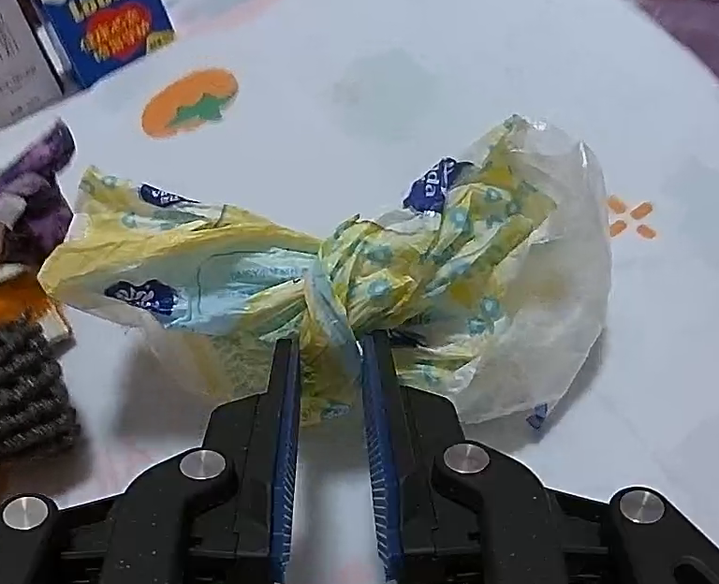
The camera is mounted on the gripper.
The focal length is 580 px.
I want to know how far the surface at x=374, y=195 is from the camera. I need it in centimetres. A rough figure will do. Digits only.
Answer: 20
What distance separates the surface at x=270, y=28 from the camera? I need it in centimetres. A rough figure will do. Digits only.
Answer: 31
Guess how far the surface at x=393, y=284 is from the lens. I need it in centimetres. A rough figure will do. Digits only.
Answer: 12
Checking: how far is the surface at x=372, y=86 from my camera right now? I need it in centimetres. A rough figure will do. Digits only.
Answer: 25
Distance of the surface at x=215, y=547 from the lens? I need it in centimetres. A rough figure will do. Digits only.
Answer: 7
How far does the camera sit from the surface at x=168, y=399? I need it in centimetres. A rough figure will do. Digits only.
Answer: 17
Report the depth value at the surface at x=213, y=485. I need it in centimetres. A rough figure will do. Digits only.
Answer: 8
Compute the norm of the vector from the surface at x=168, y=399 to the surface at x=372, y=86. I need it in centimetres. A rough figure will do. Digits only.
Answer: 16
